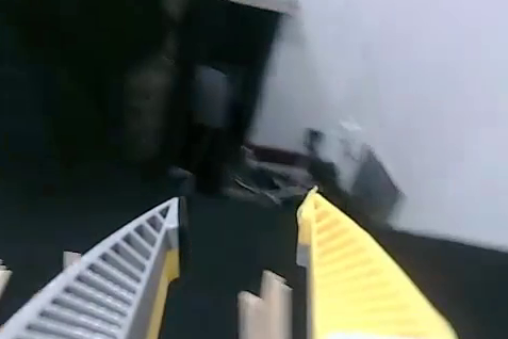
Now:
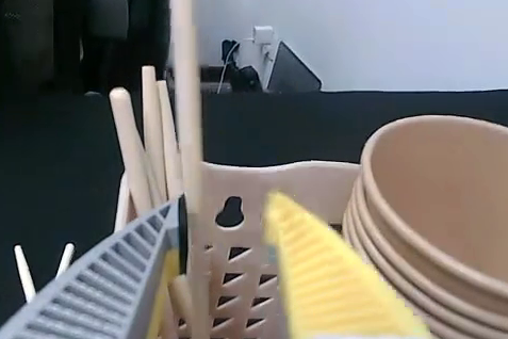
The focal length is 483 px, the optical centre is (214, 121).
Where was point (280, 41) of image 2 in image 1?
[367, 143]
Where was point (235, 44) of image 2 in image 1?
[321, 135]
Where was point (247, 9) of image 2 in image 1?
[339, 104]
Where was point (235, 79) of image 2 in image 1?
[317, 170]
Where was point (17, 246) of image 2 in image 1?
hidden
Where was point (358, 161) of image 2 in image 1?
hidden
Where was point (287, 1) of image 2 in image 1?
[380, 107]
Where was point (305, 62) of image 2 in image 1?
[389, 171]
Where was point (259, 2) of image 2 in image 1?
[352, 101]
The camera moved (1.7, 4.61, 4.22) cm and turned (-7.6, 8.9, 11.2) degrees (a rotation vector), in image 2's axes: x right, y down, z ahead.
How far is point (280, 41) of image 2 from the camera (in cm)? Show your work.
Match in image 1: (367, 143)
Lens distortion: small
Corrected for the turn = (367, 143) rotated by (7.6, -8.9, -11.2) degrees = (284, 57)
Disparity in y = 57 - 41 = 16 px
Pixels from centre = 57 - 121 = -64 px
Depth = (focal length * move down - pixels from centre * move ahead) / disparity = (483 * 4.61 - (-64) * 4.22) / 16 = (2226.63 - (-270.08)) / 16 = 2496.71 / 16 = 156.0 cm
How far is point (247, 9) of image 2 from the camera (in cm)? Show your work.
Match in image 1: (339, 104)
Lens distortion: small
Corrected for the turn = (339, 104) rotated by (7.6, -8.9, -11.2) degrees = (251, 24)
Disparity in y = 24 - 9 = 15 px
Pixels from centre = 24 - 121 = -97 px
Depth = (focal length * move down - pixels from centre * move ahead) / disparity = (483 * 4.61 - (-97) * 4.22) / 15 = (2226.63 - (-409.34)) / 15 = 2635.97 / 15 = 175.7 cm
